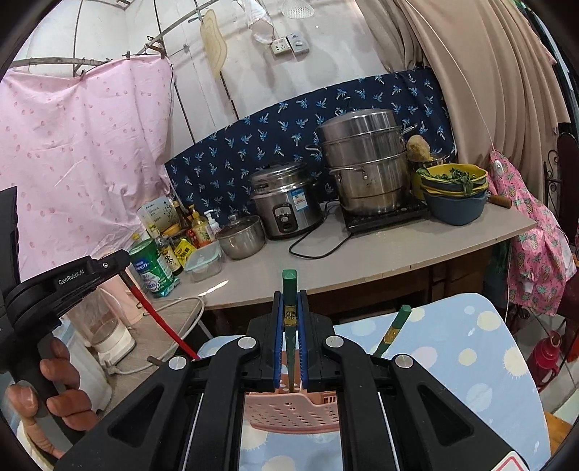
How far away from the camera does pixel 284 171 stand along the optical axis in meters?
0.748

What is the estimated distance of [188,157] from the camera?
3.323ft

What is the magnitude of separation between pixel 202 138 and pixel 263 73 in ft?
1.565

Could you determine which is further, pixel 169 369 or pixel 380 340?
pixel 380 340

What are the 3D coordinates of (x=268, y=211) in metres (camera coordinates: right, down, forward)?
(-0.081, -0.116, 0.800)

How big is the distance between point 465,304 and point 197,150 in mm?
1203

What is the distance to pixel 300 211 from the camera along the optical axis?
2.585 ft

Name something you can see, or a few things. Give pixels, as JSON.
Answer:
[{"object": "green chopstick", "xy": [290, 326]}]

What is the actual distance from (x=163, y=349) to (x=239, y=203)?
84.7 centimetres

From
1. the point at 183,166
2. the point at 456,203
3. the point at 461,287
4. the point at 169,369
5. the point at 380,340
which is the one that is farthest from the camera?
the point at 183,166

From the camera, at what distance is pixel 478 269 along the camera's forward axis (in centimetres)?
58.0

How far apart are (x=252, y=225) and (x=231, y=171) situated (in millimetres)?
400

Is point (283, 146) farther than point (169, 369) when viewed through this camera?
Yes

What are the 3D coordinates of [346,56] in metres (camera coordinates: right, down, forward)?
(0.275, -0.927, 0.797)

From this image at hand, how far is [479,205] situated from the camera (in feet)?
1.561

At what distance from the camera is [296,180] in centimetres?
77.0

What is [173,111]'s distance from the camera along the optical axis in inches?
39.01

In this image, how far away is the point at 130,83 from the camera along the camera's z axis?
2.194 feet
